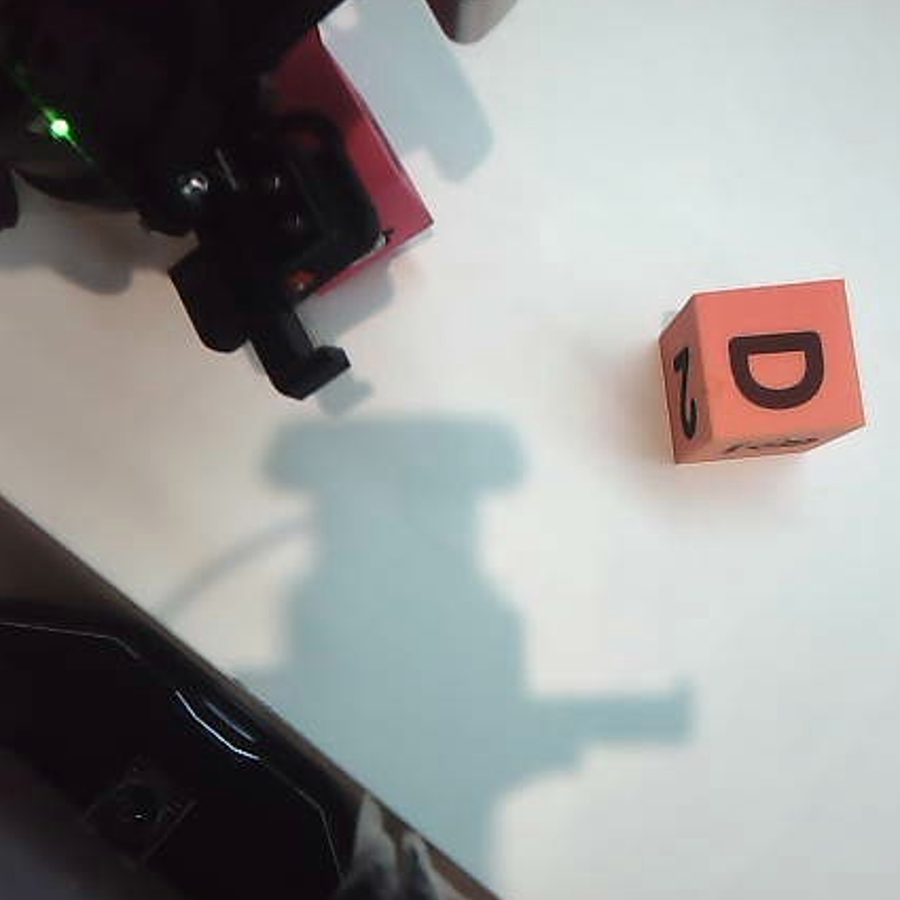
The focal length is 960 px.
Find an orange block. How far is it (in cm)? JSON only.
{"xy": [761, 371], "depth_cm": 31.8}
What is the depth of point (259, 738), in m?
0.97
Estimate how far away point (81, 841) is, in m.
0.86
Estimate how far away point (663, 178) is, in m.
0.38
